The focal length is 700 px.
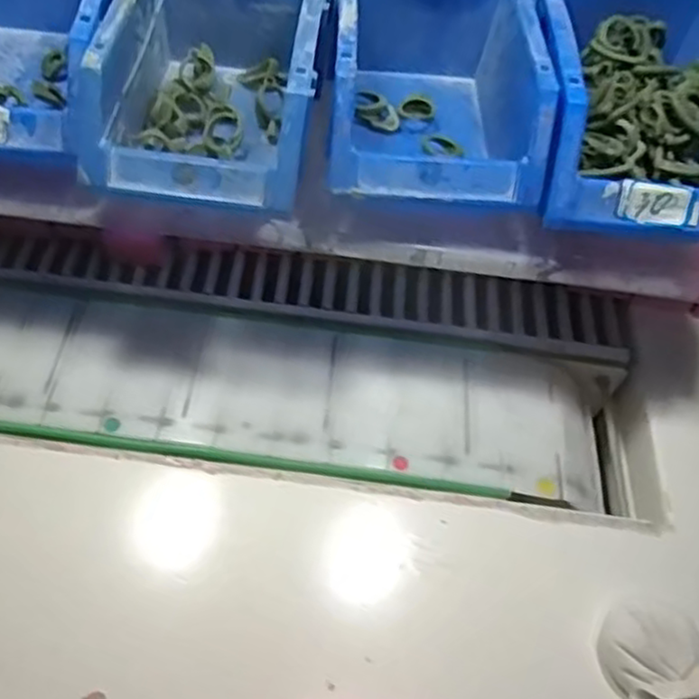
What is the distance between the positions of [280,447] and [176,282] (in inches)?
6.76

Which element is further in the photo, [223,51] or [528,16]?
[223,51]

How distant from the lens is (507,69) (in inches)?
18.72

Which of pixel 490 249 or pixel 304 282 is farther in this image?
pixel 304 282

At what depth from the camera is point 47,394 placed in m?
0.452

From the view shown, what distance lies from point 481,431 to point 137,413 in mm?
232

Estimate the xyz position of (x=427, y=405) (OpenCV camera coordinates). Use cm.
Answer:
(5.3, 3.9, 48.5)

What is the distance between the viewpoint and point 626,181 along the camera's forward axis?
16.73 inches

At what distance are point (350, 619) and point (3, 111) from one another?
71.5 cm

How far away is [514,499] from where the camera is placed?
460 mm

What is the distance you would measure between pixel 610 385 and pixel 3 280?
0.469 meters

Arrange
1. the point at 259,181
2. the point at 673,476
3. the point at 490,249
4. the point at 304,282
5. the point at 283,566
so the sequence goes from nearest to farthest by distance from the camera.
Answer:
the point at 259,181, the point at 490,249, the point at 673,476, the point at 304,282, the point at 283,566

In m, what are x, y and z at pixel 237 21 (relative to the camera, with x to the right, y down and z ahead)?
(-0.077, -0.219, 0.494)

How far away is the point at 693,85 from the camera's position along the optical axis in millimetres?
469

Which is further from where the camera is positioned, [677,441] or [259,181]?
[677,441]

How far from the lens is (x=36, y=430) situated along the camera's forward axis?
436 mm

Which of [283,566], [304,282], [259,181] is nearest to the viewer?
[259,181]

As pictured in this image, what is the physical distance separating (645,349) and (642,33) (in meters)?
0.216

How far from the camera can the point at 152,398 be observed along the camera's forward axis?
459 mm

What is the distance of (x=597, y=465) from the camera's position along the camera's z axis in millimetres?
510

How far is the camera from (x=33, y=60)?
506 mm

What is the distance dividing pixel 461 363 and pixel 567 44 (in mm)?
204

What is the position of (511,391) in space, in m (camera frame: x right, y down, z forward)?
(0.113, 0.031, 0.506)
